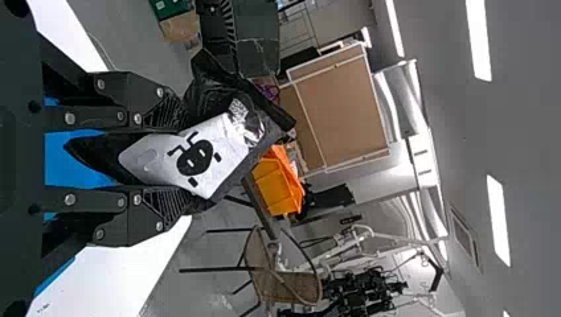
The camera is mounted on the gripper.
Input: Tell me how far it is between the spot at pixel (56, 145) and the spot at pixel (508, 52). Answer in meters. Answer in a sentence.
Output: As the crow flies, the spot at pixel (56, 145) to the spot at pixel (508, 52) is 3.11 m.
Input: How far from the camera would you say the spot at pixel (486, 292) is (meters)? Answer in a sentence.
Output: The photo places the spot at pixel (486, 292) at a depth of 4.35 m.
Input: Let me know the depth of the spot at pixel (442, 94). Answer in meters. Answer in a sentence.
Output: Along the camera's viewing axis, the spot at pixel (442, 94) is 3.80 m out.
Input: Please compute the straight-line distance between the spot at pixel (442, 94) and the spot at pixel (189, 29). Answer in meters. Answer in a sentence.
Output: The spot at pixel (442, 94) and the spot at pixel (189, 29) are 3.22 m apart.
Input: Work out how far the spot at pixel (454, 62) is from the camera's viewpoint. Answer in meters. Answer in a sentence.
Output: In this image, the depth of the spot at pixel (454, 62) is roughly 3.30 m.
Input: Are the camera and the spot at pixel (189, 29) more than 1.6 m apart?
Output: yes
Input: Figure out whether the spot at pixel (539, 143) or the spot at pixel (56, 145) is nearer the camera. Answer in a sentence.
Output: Comparing the spot at pixel (56, 145) and the spot at pixel (539, 143), the smaller distance from the camera belongs to the spot at pixel (56, 145).
